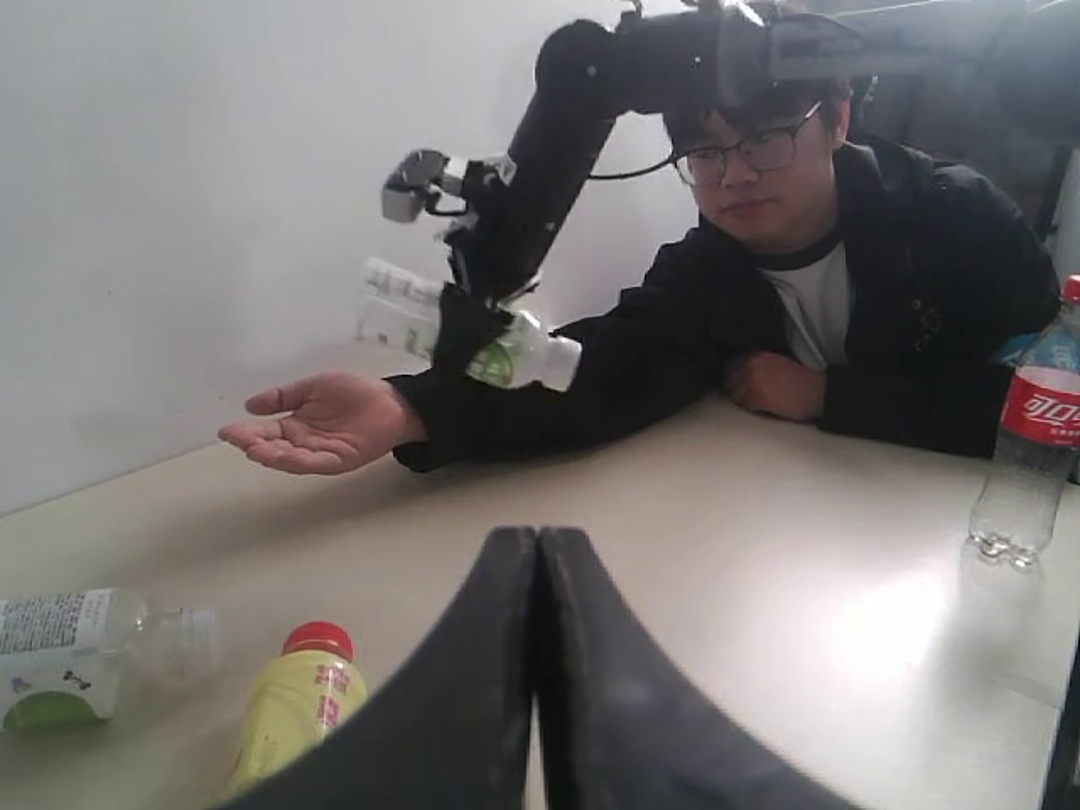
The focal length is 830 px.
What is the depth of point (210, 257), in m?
0.746
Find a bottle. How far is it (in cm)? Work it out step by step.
Location: (70, 645)
Edges: (99, 589), (113, 715)
Apparent span = √((113 − 99)² + (715 − 589)²) = 127 px
Real span ≈ 7.0 cm
Depth = focal length × real span ÷ apparent span = 830 × 7.0 ÷ 127 = 45.7 cm
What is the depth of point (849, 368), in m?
0.925
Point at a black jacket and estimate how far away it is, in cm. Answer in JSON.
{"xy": [950, 270], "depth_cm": 86.8}
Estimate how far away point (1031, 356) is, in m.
0.630
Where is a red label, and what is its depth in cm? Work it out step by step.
Location: (1043, 414)
Edges: (1037, 441), (1052, 390)
Apparent span = √((1052 − 1037)² + (441 − 390)²) = 53 px
Real span ≈ 4.2 cm
Depth = focal length × real span ÷ apparent span = 830 × 4.2 ÷ 53 = 65.8 cm
